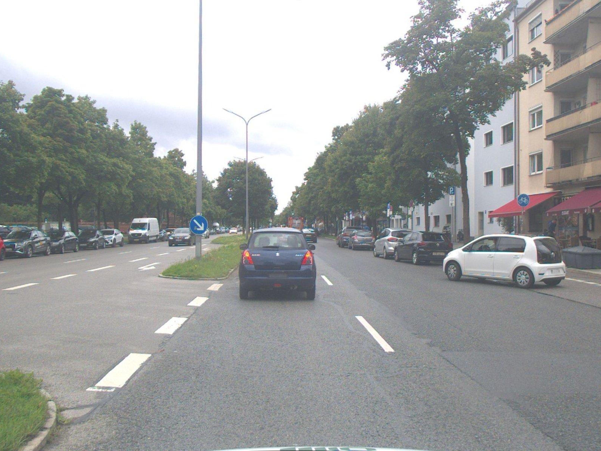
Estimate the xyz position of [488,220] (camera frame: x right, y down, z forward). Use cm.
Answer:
(1446, -37, 4688)

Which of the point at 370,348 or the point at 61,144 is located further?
the point at 61,144

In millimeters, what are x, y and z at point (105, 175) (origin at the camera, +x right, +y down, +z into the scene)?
(-15699, -3818, 48731)

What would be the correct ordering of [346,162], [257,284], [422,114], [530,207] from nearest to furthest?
[257,284], [422,114], [530,207], [346,162]

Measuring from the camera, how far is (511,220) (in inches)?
1603

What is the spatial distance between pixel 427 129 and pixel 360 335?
19.5m

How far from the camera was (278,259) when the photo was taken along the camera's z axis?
12.5 metres

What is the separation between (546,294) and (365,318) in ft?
22.4

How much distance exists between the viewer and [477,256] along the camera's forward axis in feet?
59.9

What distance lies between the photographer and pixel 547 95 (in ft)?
121

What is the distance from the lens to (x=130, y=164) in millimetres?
52765

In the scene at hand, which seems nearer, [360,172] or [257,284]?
[257,284]

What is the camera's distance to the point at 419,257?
26.7m

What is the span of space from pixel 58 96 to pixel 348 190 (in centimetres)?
2445

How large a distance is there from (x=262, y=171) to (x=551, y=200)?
132ft

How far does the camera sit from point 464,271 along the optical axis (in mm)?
18596

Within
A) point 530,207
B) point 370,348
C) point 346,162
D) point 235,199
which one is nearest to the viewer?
point 370,348

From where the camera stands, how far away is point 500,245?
1788 cm

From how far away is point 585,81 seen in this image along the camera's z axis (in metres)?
33.4

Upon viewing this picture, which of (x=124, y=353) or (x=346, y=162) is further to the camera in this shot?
(x=346, y=162)

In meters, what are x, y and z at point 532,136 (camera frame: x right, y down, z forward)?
(14.90, -5.41, 38.99)

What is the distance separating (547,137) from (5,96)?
31.7 metres

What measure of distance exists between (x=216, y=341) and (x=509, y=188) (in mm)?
38192
